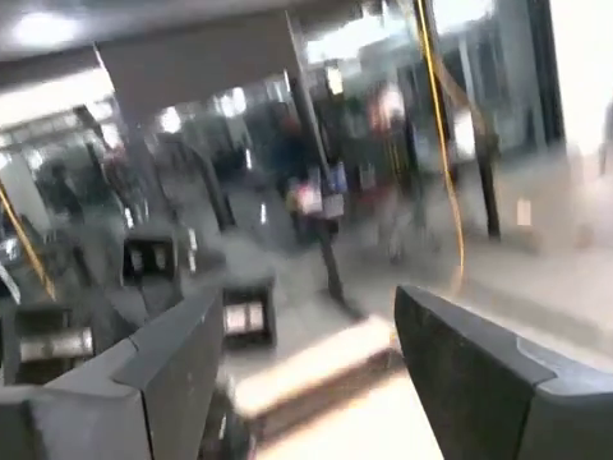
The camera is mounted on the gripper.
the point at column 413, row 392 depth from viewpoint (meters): 0.70
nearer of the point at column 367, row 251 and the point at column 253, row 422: point at column 253, row 422
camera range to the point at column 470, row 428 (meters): 0.07
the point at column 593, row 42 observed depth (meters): 3.76
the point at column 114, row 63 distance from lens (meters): 2.86
